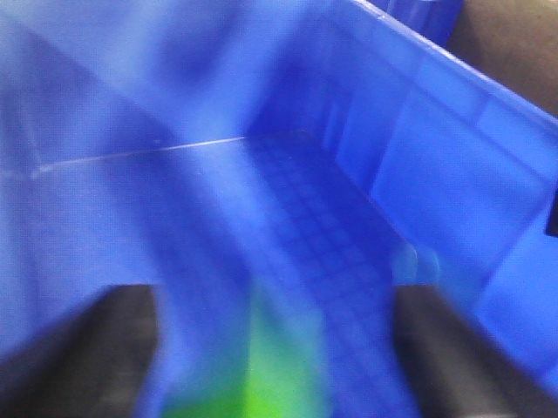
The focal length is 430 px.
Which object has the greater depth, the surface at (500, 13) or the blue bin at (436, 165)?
the surface at (500, 13)
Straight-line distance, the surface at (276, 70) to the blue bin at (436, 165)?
about 192 millimetres
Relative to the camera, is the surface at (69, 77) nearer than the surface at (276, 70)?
yes
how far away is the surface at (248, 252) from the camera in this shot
about 358 millimetres
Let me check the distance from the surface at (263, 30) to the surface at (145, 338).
about 370 millimetres
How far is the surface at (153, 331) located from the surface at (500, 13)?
about 493 millimetres
